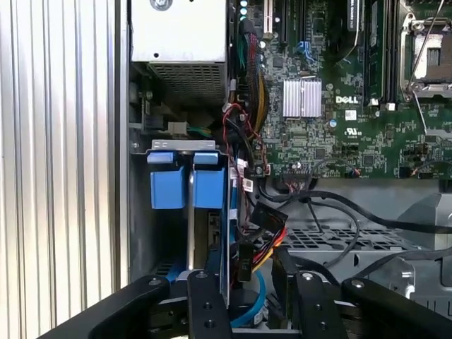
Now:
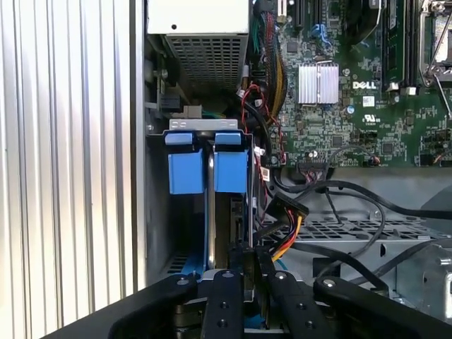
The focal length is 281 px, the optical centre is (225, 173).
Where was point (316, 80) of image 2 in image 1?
[300, 95]
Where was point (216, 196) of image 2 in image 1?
[195, 211]
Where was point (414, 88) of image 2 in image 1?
[393, 104]
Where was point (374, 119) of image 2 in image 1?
[356, 132]
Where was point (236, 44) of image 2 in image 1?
[216, 69]
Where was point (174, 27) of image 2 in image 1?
[156, 55]
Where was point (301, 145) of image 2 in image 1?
[286, 156]
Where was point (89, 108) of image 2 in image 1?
[83, 117]
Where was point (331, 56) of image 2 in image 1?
[315, 72]
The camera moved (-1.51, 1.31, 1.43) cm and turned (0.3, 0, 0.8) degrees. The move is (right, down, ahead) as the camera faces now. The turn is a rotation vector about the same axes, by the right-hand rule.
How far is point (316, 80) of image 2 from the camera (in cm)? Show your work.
In image 1: (300, 95)
Lens distortion: small
Corrected for the turn = (300, 95) rotated by (-0.3, 0, -0.8) degrees = (299, 96)
Shift in x = 299 - 316 = -17 px
Pixels from centre = 299 - 225 = 74 px
Depth = (focal length × move right - pixels from centre × move ahead) / shift = (281 × (-1.51) - 74 × 1.43) / (-17) = (-424.31 - 105.82) / (-17) = -530.13 / (-17) = 31.2 cm
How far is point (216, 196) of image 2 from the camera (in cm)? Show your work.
In image 1: (195, 211)
Lens distortion: small
Corrected for the turn = (195, 211) rotated by (-0.3, 0, -0.8) degrees = (196, 213)
Shift in x = 196 - 216 = -20 px
Pixels from centre = 196 - 225 = -29 px
Depth = (focal length × move right - pixels from centre × move ahead) / shift = (281 × (-1.51) - (-29) × 1.43) / (-20) = (-424.31 - (-41.47)) / (-20) = -382.84 / (-20) = 19.1 cm
